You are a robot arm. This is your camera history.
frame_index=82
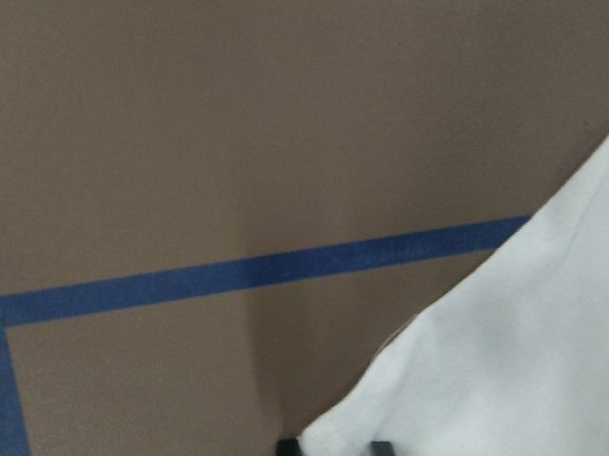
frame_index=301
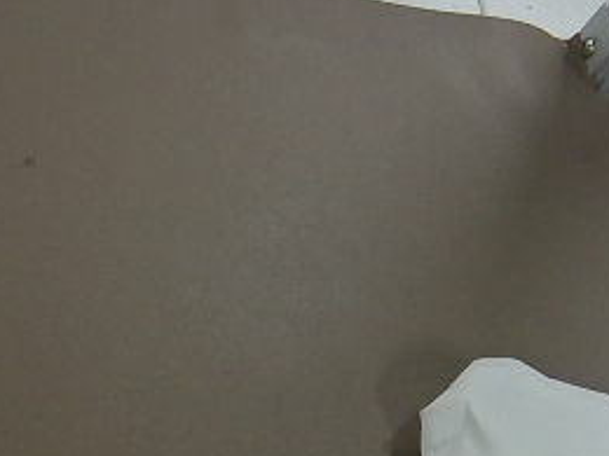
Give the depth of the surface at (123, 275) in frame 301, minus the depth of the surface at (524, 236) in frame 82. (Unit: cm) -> 20.2
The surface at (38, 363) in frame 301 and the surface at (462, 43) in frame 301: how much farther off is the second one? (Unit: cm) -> 16.2
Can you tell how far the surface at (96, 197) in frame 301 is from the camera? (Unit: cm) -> 37.0
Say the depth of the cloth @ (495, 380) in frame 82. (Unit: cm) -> 15.6
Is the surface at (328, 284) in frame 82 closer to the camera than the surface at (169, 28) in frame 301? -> yes
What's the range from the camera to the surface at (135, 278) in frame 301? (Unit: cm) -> 35.7
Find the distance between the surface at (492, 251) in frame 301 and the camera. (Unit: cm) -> 42.7
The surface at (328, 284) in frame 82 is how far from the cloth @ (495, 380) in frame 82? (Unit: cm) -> 7.0
